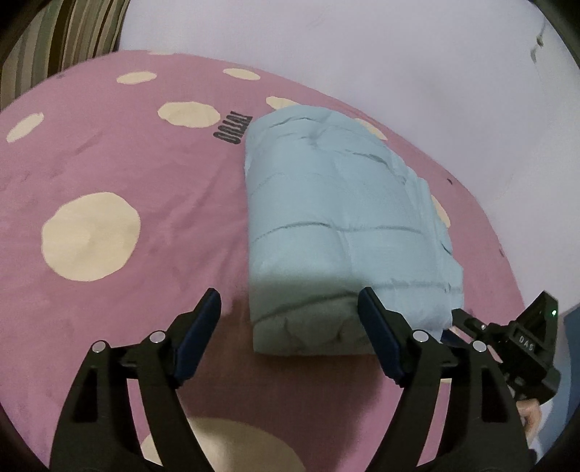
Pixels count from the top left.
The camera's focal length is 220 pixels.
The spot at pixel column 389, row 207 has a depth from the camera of 17.5 centimeters.
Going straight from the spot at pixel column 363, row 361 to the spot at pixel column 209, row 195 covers 20.6 centimeters.
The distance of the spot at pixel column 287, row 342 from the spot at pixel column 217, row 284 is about 7.0 centimeters.
